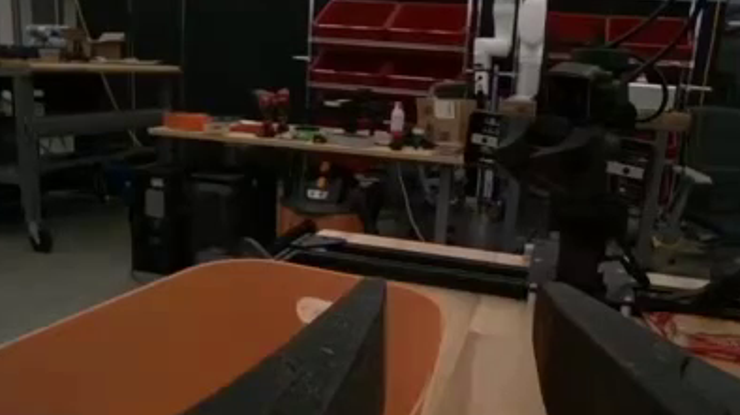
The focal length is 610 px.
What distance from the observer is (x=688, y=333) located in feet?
2.063

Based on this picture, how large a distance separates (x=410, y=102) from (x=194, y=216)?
124.3 cm

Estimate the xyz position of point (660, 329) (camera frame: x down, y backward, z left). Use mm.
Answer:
(133, -639, -316)

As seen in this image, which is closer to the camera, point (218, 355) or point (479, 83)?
point (218, 355)

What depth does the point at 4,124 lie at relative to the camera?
11.276ft

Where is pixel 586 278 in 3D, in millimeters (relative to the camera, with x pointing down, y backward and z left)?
(84, -703, -257)

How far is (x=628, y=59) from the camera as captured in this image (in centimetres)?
60.0

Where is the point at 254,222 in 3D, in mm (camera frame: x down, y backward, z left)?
(72, -2997, 554)

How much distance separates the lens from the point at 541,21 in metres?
2.500

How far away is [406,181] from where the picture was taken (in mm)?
3261

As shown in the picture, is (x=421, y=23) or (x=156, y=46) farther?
(x=156, y=46)

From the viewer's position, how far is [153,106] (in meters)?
4.122

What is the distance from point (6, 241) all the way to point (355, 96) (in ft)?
6.736

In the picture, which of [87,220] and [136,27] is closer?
[87,220]

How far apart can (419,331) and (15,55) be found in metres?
3.807

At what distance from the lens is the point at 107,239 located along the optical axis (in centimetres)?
356.8

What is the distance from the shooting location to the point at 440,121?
2869 millimetres

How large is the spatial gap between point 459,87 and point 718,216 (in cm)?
154.2

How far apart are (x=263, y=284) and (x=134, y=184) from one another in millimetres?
2790

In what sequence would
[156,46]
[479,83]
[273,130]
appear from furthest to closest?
[156,46]
[273,130]
[479,83]

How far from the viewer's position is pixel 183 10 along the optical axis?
4.520 meters

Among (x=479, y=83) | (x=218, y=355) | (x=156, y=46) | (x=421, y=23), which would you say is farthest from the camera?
(x=156, y=46)

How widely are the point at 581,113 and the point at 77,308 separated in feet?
8.418
